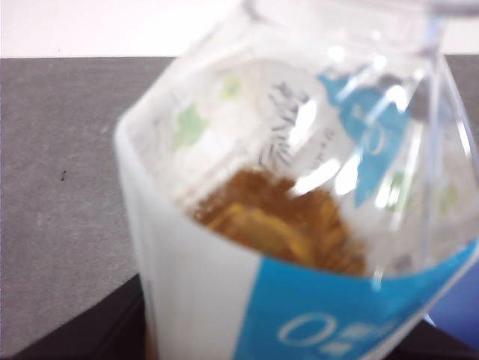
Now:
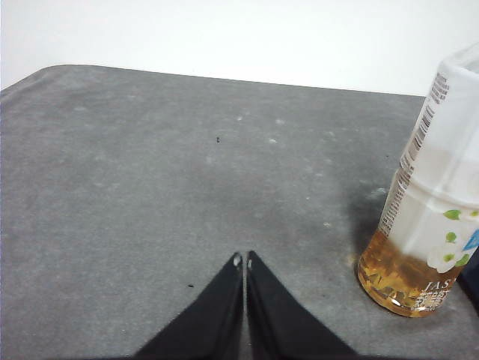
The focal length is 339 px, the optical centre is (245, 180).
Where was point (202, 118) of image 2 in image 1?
[51, 136]
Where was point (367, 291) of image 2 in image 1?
out of view
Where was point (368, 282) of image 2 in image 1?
out of view
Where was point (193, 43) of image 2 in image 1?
[45, 17]
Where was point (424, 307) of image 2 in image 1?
out of view
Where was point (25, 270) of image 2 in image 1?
out of view
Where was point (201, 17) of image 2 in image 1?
out of view
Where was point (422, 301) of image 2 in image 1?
out of view
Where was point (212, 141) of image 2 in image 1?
[54, 180]
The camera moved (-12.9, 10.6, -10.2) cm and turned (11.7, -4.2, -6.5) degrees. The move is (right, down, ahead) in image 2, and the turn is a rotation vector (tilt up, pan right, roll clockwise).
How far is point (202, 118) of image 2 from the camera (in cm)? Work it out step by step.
In image 1: (51, 136)
Lens distortion: small
Without the rotation = (51, 136) rotated by (-11.7, 4.2, 6.5) degrees = (87, 186)
Parallax in x = 87 - 202 = -115 px
Pixels from centre = 87 - 245 = -158 px
Depth = (focal length * move right - pixels from centre * move ahead) / parallax = (339 * (-12.9) - (-158) * (-10.2)) / (-115) = (-4373.1 - 1611.6) / (-115) = -5984.7 / (-115) = 52.0 cm
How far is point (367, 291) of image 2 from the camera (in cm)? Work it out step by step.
In image 1: out of view, so can't triangulate
Estimated depth: about 26.7 cm
